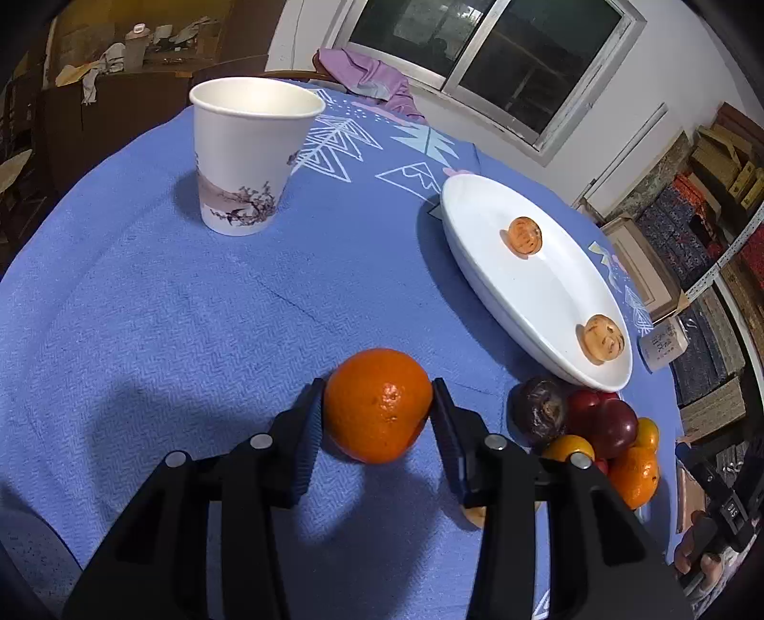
Shifting the fruit at (377, 397) onto where the white plate at (539, 295) is means going, along the camera's axes, 15 cm to the right, 4 cm up and 15 cm forward.
to get centred horizontally in the frame, the paper cup needs to go right.
toward the white plate at (539, 295), the camera-relative depth direction for the paper cup: farther
